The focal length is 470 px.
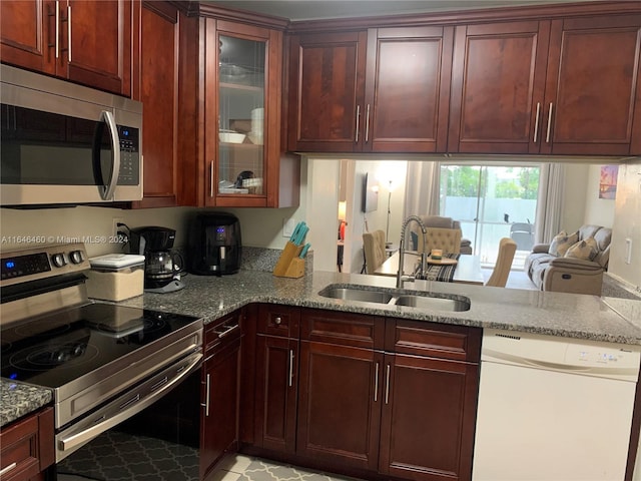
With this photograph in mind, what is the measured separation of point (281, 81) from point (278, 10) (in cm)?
39

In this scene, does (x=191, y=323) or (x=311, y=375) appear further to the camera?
(x=311, y=375)

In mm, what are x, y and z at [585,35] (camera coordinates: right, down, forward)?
(1248, -965, 2203)

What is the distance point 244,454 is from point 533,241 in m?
7.81

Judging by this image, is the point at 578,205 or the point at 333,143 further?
the point at 578,205

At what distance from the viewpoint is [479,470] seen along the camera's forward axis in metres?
2.08

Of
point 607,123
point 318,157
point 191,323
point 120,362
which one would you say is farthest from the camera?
point 318,157

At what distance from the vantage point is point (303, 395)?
7.54 ft

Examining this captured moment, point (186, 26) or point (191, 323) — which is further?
point (186, 26)

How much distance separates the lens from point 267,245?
3.01 m

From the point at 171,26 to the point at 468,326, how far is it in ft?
6.50

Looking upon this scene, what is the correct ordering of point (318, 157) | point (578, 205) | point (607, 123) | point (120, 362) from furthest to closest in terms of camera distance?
point (578, 205) > point (318, 157) > point (607, 123) > point (120, 362)

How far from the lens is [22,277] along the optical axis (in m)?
1.78

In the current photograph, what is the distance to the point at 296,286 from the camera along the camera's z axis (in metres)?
2.57

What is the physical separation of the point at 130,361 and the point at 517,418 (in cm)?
160

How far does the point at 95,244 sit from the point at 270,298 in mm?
885

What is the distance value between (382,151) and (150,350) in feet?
5.05

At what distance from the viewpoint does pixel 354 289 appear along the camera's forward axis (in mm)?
2676

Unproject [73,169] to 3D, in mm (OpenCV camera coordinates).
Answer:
(-859, -246, 1628)

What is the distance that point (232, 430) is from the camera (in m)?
2.30

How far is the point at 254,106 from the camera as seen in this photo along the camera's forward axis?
8.55 ft

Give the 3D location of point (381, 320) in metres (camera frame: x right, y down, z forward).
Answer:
(0.28, 0.37, 2.15)

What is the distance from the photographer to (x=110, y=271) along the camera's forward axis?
211 centimetres
